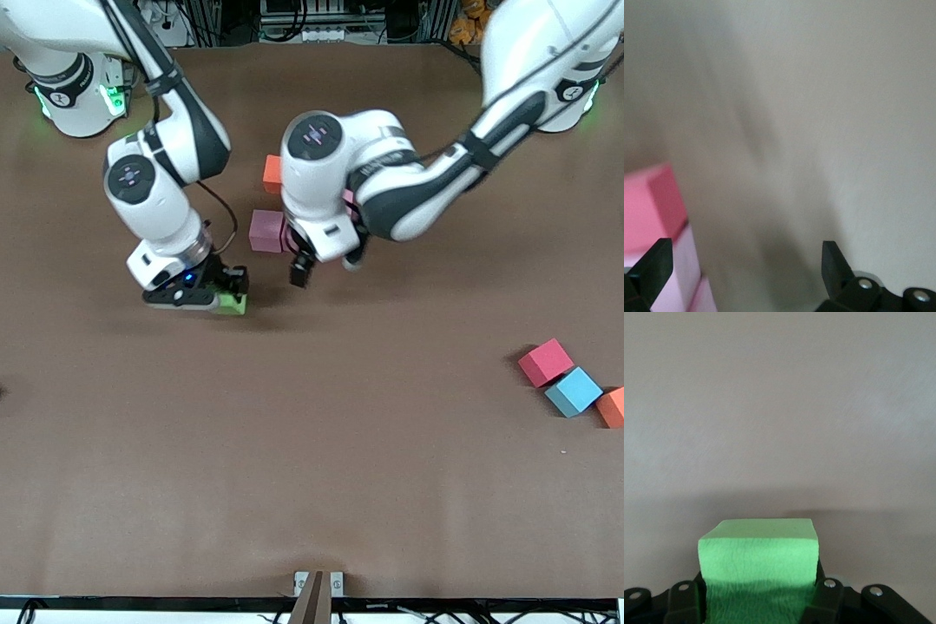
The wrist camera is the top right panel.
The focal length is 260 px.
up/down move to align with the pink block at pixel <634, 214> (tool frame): up by 1.1 cm
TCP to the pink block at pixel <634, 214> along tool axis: 4.7 cm
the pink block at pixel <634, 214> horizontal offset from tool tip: left by 9.8 cm
